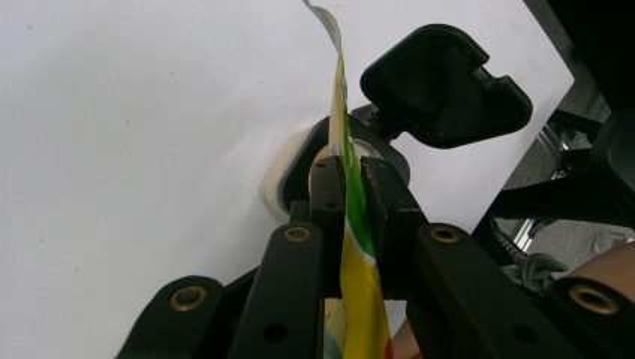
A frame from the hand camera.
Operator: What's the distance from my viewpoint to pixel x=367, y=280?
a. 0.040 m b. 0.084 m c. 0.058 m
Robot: b. 0.084 m
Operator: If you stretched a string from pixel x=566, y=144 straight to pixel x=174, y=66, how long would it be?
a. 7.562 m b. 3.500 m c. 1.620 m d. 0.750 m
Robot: c. 1.620 m
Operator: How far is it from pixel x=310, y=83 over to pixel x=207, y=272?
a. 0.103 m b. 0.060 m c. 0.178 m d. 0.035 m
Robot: c. 0.178 m
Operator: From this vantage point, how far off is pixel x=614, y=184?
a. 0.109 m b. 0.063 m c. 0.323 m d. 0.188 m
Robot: c. 0.323 m
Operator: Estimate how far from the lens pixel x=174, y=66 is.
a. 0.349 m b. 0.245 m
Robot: b. 0.245 m
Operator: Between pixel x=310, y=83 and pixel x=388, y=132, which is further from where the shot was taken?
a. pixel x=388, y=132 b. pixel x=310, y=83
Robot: b. pixel x=310, y=83
